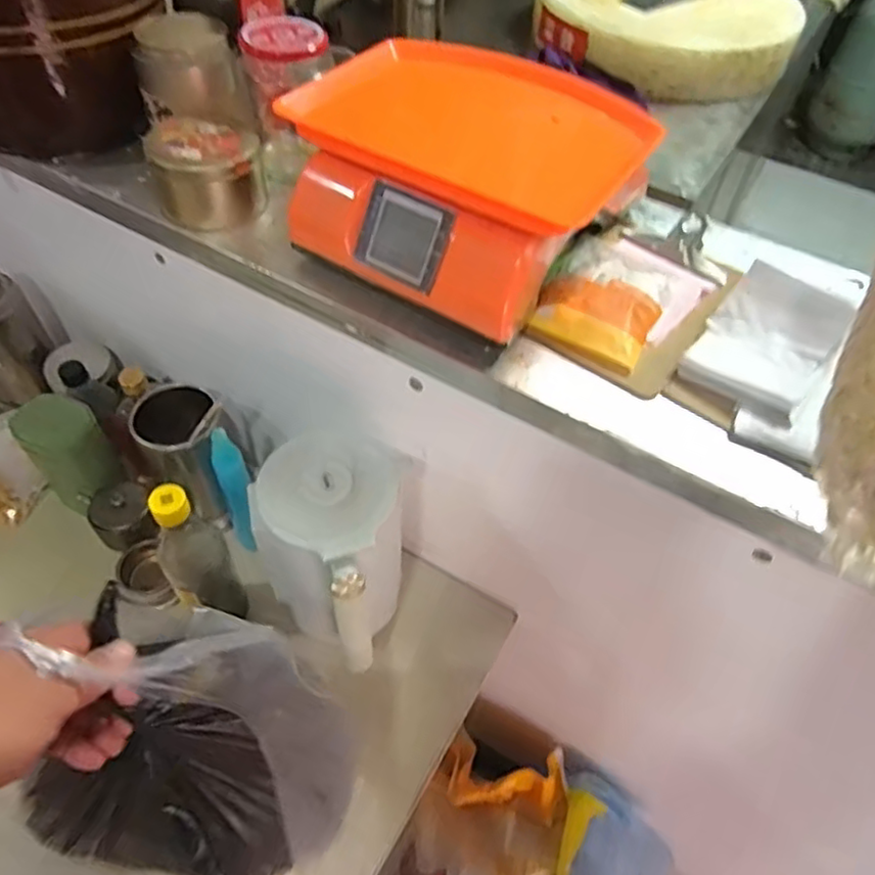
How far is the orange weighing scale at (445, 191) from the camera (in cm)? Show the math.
Endpoints: (278, 97), (570, 239)
Physical span: about 28.1 cm
Apparent span = sqrt((570 - 278)^2 + (239 - 97)^2) = 325 px
Focal length: about 670 px
Depth = focal length * physical span / apparent span = 670 * 28.1 / 325 = 57.9 cm
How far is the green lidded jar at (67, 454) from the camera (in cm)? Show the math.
Endpoints: (13, 411), (86, 514)
Physical span: about 14.5 cm
Apparent span = sqrt((86 - 13)^2 + (514 - 411)^2) = 126 px
Depth = focal length * physical span / apparent span = 670 * 14.5 / 126 = 77.1 cm
